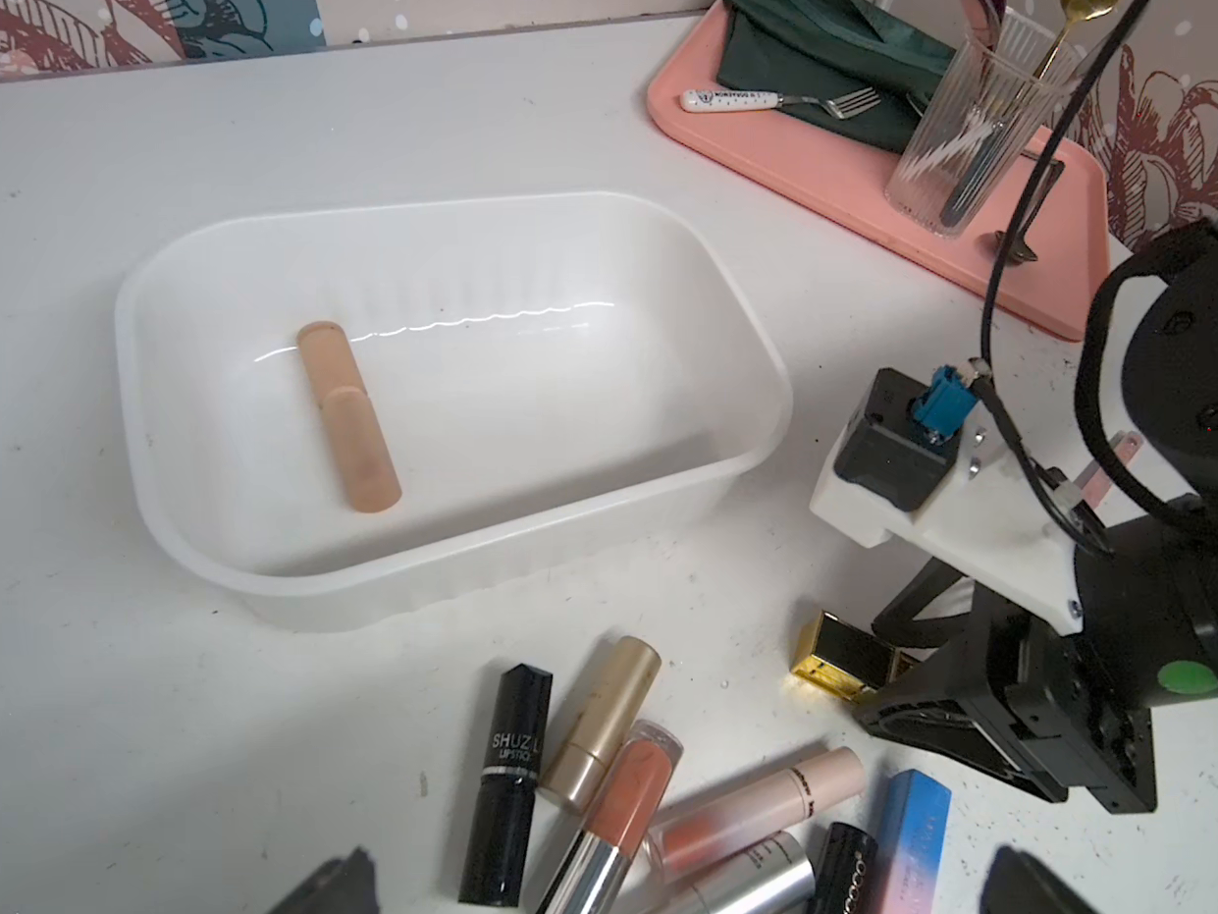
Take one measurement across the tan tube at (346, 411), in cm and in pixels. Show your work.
True size ~ 9.1 cm
Endpoints: (317, 322), (379, 510)
Size in pixels = sqrt((379 - 317)**2 + (510 - 322)**2) = 198 px
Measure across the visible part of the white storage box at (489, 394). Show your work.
True size ~ 24.0 cm
Endpoints: (127, 447), (775, 354)
Size in pixels = sqrt((775 - 127)**2 + (447 - 354)**2) = 655 px
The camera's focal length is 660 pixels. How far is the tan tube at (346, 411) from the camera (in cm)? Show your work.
Depth = focal length * true size / size in pixels = 660 * 9.1 / 198 = 30.3 cm
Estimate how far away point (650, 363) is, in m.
0.368
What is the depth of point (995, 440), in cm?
20.8
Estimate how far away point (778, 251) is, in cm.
45.1
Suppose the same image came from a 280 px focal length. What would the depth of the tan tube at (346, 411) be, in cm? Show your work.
Depth = focal length * true size / size in pixels = 280 * 9.1 / 198 = 12.9 cm
